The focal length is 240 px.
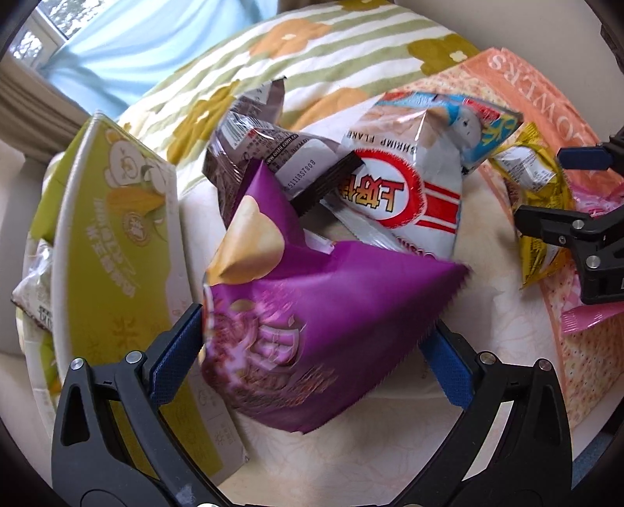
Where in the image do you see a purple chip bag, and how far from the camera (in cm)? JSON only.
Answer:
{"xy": [312, 323], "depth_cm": 6.5}

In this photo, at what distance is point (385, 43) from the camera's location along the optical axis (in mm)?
451

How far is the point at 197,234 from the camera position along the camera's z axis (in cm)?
17.8

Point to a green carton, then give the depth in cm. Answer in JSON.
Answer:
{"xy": [117, 265], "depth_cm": 10.8}

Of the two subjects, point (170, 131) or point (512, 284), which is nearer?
point (512, 284)

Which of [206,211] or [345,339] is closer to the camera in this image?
[345,339]

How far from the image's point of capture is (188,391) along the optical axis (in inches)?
4.43

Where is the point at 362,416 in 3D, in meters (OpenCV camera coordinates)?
(0.030, 0.104, 0.112)

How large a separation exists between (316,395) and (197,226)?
159 mm

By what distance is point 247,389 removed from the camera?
70 millimetres

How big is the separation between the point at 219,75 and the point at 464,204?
0.76 m

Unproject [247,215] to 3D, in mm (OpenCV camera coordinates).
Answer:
(-24, -9, 85)

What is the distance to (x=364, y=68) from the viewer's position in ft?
1.43

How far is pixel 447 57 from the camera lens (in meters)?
0.39

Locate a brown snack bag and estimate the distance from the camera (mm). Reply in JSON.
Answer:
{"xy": [269, 156], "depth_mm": 101}

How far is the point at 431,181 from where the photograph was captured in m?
0.09

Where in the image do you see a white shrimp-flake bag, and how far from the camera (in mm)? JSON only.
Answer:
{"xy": [409, 183], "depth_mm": 88}

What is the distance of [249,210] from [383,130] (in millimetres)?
68

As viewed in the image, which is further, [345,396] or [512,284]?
[512,284]

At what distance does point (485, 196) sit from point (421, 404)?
0.14 meters

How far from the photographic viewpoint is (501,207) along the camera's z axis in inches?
5.12
